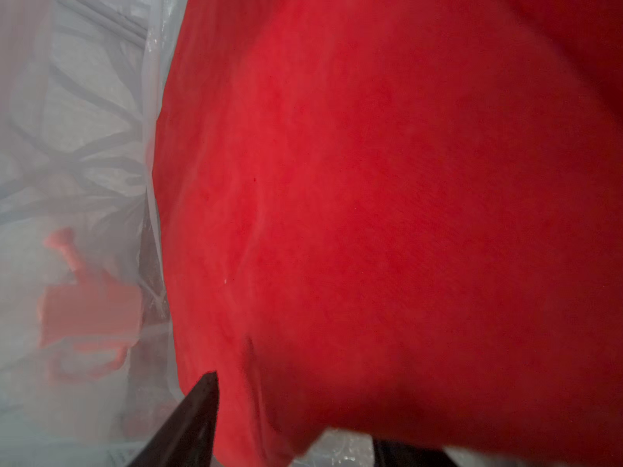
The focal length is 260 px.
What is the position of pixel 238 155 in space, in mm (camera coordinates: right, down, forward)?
(-34, -34, 120)

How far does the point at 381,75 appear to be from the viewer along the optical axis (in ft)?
0.22

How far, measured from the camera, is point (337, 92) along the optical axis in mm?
76

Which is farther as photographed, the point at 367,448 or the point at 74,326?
the point at 74,326

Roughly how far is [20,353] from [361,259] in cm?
58.9

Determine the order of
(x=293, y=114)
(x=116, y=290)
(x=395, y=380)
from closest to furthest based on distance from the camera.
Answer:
(x=395, y=380)
(x=293, y=114)
(x=116, y=290)

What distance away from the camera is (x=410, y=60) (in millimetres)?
64

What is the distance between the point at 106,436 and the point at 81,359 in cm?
20.6

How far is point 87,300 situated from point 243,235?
0.39m

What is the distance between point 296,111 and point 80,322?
0.43 m

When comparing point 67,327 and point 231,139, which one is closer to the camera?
point 231,139

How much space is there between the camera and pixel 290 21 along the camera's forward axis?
0.320ft

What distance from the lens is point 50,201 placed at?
42.2 centimetres

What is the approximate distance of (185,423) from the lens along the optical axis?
0.219ft

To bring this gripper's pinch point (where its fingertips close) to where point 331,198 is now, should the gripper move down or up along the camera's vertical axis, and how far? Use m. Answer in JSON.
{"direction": "up", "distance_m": 0.060}

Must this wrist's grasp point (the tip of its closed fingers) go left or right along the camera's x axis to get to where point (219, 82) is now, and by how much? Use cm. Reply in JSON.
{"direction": "left", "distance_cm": 4.4}

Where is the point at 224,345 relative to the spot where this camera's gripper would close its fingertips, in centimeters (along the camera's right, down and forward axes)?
(-3.5, -0.1, 2.8)

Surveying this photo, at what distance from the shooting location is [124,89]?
1.717 feet

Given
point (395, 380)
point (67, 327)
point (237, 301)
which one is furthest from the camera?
point (67, 327)

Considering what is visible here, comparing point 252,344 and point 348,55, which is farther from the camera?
point 252,344

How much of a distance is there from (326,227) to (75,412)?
1.988ft

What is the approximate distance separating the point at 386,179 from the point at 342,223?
0.02 metres

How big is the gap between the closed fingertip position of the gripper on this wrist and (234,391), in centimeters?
3.3

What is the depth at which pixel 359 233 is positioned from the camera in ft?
0.24

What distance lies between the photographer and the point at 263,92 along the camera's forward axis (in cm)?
10.6

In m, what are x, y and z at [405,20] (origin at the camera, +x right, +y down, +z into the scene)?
(0.022, -0.047, 0.064)

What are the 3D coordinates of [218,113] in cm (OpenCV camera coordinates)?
(-5.1, -6.1, 14.0)
